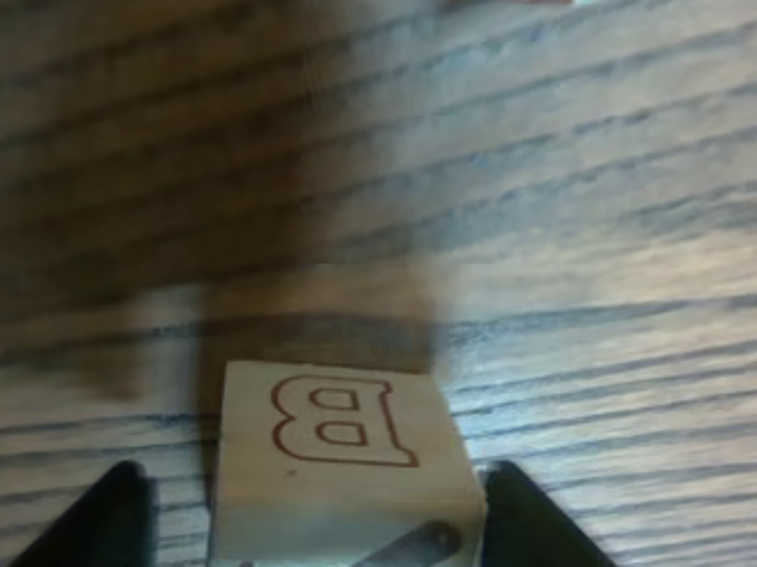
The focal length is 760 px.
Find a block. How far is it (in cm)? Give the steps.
Location: (350, 503)
Endpoints: (216, 504), (481, 527)
Apparent span = sqrt((481 - 216)**2 + (527 - 504)**2) = 266 px
Physical span ~ 3.0 cm
Depth = focal length * physical span / apparent span = 760 * 3.0 / 266 = 8.6 cm
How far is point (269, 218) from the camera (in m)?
0.10
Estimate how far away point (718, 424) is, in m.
0.12
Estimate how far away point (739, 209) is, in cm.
10.4
